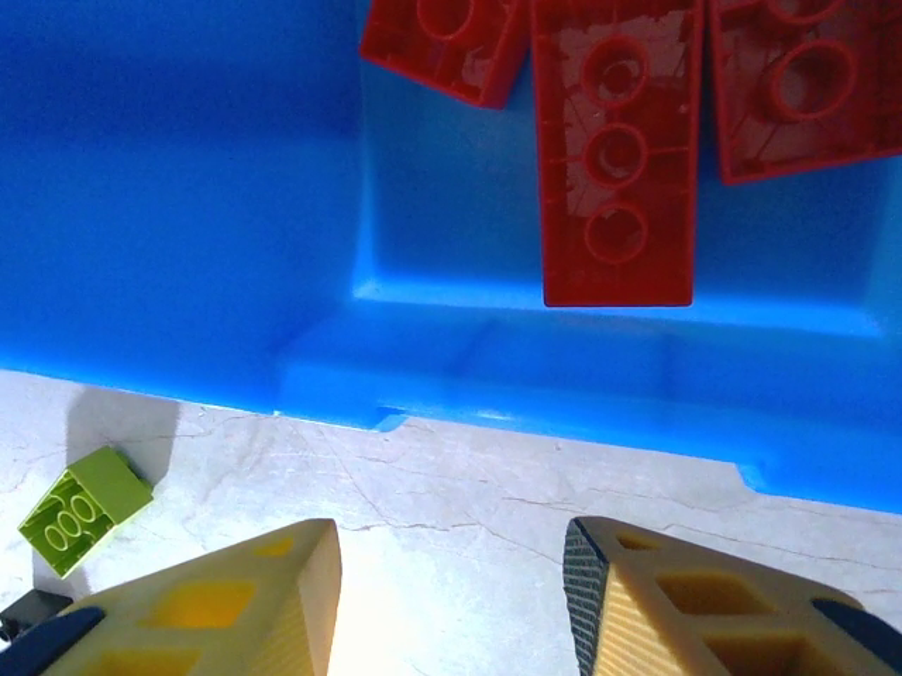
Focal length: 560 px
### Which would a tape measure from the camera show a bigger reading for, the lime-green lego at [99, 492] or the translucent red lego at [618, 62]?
The lime-green lego.

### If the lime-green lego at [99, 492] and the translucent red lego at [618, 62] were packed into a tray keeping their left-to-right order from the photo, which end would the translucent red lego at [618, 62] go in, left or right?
Right.

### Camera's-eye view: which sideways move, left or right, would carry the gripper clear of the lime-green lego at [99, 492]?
Right.

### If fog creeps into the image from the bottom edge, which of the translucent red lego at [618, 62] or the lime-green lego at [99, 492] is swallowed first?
The lime-green lego.

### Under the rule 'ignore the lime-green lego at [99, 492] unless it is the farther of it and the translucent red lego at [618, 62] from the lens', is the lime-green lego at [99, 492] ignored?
No.

